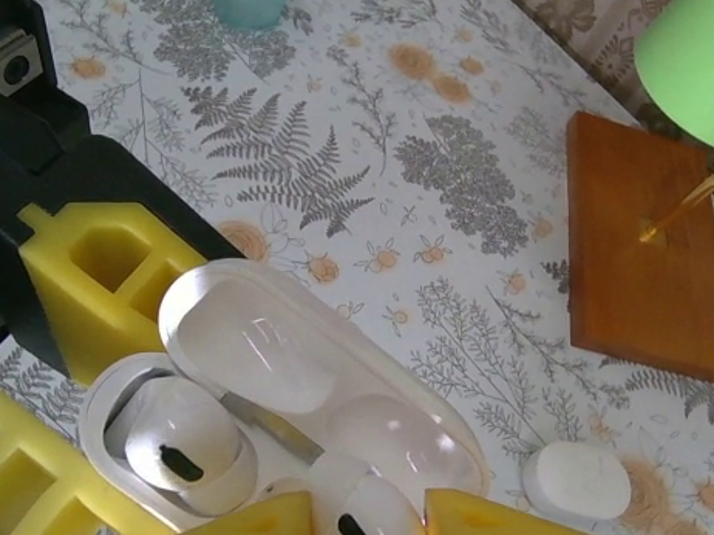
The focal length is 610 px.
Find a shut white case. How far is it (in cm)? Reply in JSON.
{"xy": [575, 480], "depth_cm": 33.7}
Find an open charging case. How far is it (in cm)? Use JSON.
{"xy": [266, 342], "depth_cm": 9.5}
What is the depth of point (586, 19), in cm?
55.7
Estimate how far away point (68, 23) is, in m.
0.44
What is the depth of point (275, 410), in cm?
9.7
